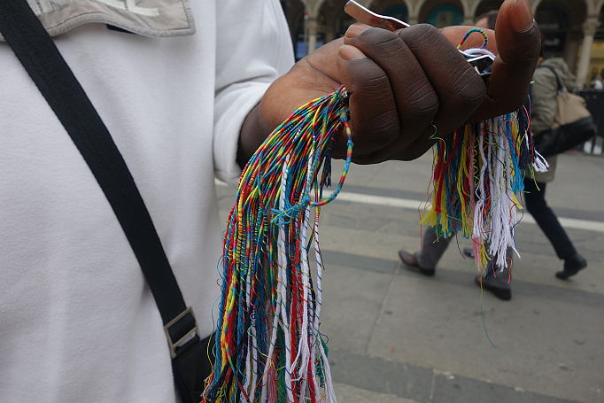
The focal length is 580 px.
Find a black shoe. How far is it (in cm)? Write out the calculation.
Location: (495, 290)
Opposite edges: (474, 279), (511, 298)
Apparent span = sqrt((511 - 474)^2 + (298 - 279)^2) = 42 px
True span: about 25.4 cm
Distance from the camera = focal length * true span / apparent span = 580 * 25.4 / 42 = 350.8 cm
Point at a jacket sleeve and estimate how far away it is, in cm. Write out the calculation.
Location: (543, 100)
Opposite edges: (540, 132), (545, 68)
Apparent span = sqrt((545 - 540)^2 + (132 - 68)^2) = 64 px
True span: about 39.7 cm
Distance from the camera = focal length * true span / apparent span = 580 * 39.7 / 64 = 359.8 cm
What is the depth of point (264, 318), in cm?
132.8
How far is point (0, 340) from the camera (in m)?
1.312
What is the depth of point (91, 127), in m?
1.357
